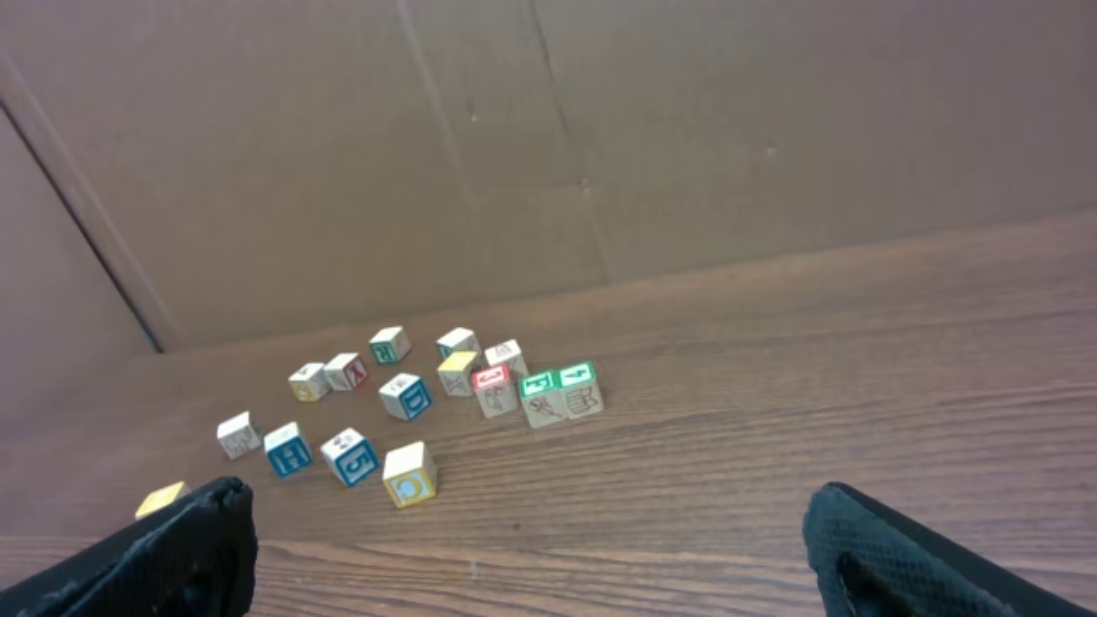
Query: Panning which way, right or left, would bring the blue-edged cube at pixel column 348, row 455 through the centre of the view before it exits?
Result: left
Query: Which of the pale cube at pixel column 492, row 383 or the yellow cube at pixel column 408, row 477 sits with a smaller gap to the image's lower border?
Result: the yellow cube
Query: After a left-right mirror of this image, would the blue-edged cube at pixel column 348, row 455 sit in the right or left half?
Result: right
Query: Moving your eyes downward from the top of the picture, which do you hit first: the pale cube at pixel column 492, row 383 or the yellow cube at pixel column 408, row 477?
Result: the pale cube
